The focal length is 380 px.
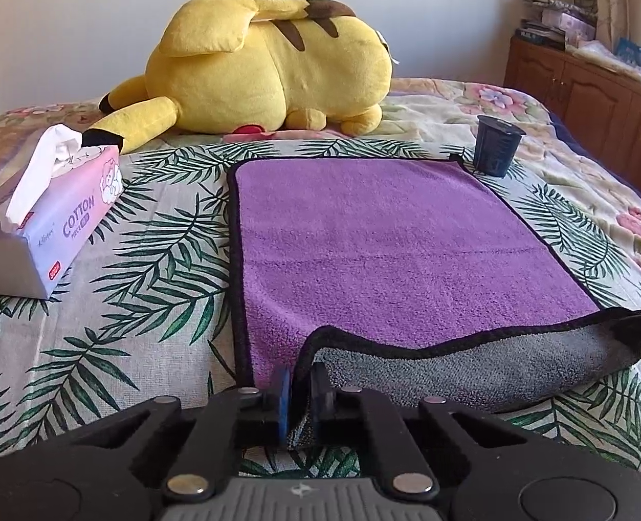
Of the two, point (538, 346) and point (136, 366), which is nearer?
point (136, 366)

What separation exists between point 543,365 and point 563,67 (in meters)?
1.64

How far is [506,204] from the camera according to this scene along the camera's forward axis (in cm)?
38.0

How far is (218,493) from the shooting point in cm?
5.4

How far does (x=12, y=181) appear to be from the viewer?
9.06 inches

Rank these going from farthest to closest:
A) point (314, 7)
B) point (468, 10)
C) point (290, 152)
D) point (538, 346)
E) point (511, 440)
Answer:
point (468, 10) > point (314, 7) > point (290, 152) > point (538, 346) > point (511, 440)

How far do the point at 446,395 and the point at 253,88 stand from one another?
46.9 centimetres

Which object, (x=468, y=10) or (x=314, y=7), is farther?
(x=468, y=10)

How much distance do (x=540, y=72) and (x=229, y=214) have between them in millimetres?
1727

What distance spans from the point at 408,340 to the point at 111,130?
1.359 ft

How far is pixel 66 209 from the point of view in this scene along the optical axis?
229mm

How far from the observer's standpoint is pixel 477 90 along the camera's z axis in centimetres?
87.6

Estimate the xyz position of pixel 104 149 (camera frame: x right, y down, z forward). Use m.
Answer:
(-0.192, -0.102, 0.292)

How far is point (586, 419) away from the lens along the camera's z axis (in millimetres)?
172

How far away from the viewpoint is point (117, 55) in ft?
4.00

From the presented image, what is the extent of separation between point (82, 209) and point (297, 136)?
1.122ft

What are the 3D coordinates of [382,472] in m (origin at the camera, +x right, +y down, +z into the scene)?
(0.012, 0.038, 0.061)

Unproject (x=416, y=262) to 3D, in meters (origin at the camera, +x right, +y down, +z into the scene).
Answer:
(0.071, 0.001, 0.276)

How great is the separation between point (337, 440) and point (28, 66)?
1811mm

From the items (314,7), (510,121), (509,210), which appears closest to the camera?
(509,210)

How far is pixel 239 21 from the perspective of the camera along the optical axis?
0.45 meters

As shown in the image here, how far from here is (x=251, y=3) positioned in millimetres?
463

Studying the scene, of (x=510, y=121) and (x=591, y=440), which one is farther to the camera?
(x=510, y=121)
